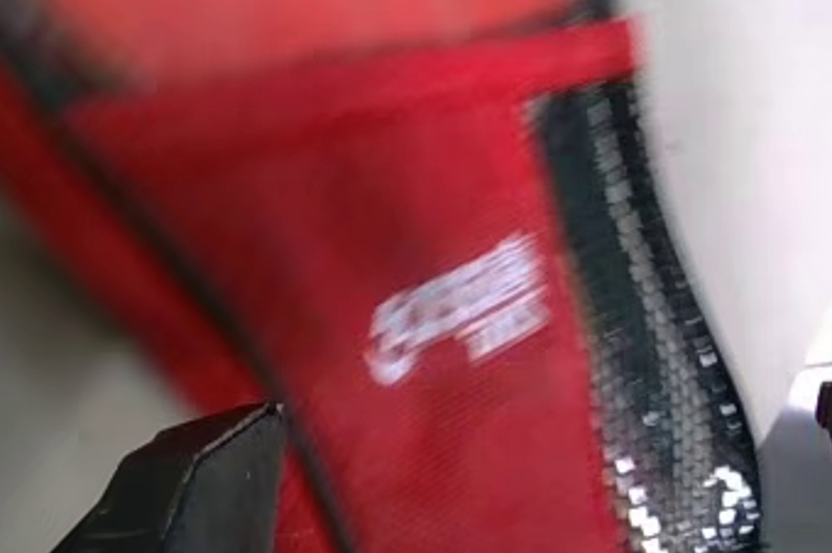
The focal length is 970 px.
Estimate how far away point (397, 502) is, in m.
0.143
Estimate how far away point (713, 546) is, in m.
0.220
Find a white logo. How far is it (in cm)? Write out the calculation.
Location: (488, 302)
Endpoints: (438, 278), (480, 361)
Span in pixels = sqrt((480 - 438)^2 + (361 - 278)^2) = 93 px
Real span: about 1.5 cm
Depth = focal length * real span / span in pixels = 970 * 1.5 / 93 = 15.6 cm
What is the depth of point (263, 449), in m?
0.100
